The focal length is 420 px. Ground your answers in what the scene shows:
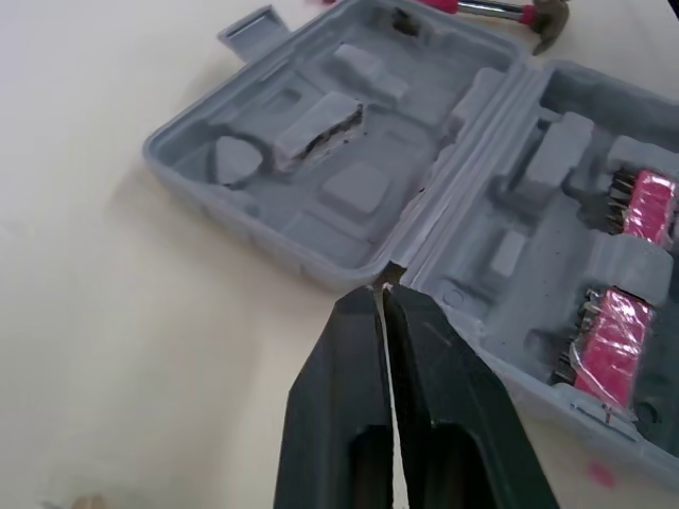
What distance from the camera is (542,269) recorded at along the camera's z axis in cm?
17.4

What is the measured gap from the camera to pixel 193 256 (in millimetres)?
161

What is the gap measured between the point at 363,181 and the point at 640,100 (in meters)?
0.160

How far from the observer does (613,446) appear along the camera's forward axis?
0.426ft

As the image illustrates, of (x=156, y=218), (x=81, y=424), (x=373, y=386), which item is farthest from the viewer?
(x=156, y=218)

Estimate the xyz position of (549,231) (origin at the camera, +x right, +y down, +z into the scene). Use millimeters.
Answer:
(92, -11, 186)

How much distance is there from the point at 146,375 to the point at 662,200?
0.223 meters

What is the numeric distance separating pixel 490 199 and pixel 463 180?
1.9cm

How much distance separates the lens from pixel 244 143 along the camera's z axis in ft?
0.639

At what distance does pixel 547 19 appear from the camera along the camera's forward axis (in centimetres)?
28.2

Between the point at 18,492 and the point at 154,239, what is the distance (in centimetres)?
8.9

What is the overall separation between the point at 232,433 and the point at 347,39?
229 mm

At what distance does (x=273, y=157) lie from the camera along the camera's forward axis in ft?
0.637

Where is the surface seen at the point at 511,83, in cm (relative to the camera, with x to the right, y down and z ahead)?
(9.3, -9.5, 22.9)

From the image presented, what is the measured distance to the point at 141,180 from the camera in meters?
0.178

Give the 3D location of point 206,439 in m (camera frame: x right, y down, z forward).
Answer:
(-0.042, 0.056, 0.126)

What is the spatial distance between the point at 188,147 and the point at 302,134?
0.173 ft

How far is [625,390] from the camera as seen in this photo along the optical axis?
137mm

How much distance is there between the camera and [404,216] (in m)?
0.166

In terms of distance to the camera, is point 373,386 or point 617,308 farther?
point 617,308

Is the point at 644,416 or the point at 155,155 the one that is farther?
the point at 155,155

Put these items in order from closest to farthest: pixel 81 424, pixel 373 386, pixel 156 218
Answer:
1. pixel 373 386
2. pixel 81 424
3. pixel 156 218
